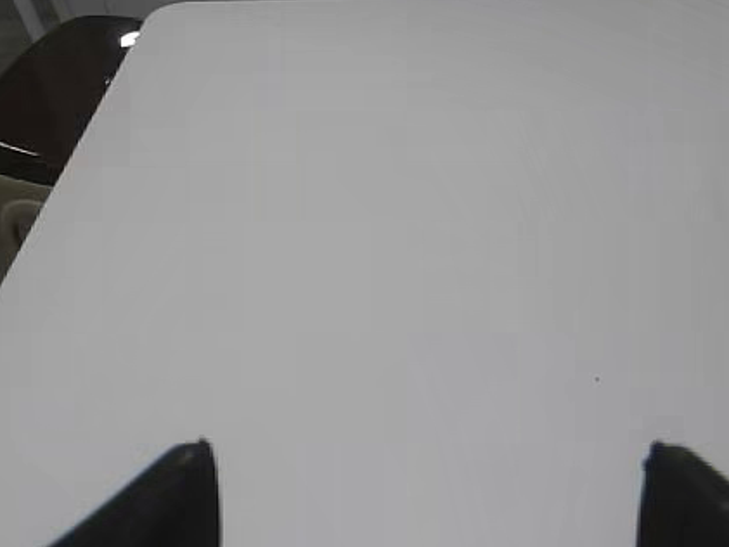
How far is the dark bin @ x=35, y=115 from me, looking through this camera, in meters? Maybe 0.767 meters.
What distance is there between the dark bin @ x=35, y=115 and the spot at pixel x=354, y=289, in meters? It comes to 0.426 meters.
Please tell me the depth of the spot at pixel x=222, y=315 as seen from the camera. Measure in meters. The camera is 0.480 meters from the spot at pixel x=222, y=315.
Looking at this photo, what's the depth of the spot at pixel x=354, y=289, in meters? 0.484 meters, roughly.
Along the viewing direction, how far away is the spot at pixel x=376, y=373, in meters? It's roughly 0.443 meters from the lens.
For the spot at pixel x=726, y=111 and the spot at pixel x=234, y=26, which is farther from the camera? the spot at pixel x=234, y=26
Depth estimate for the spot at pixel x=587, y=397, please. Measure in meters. Approximately 0.419 meters.
